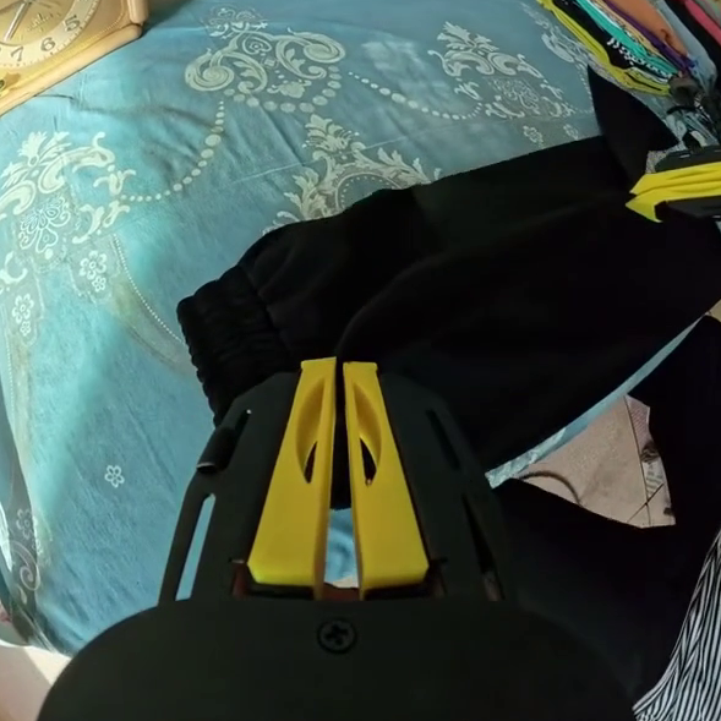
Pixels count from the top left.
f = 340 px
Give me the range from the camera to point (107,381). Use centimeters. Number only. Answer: 39.2
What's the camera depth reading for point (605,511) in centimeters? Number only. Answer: 132.8
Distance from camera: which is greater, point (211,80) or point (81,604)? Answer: point (211,80)
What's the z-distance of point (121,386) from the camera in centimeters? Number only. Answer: 39.5
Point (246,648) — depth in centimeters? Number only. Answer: 4.2
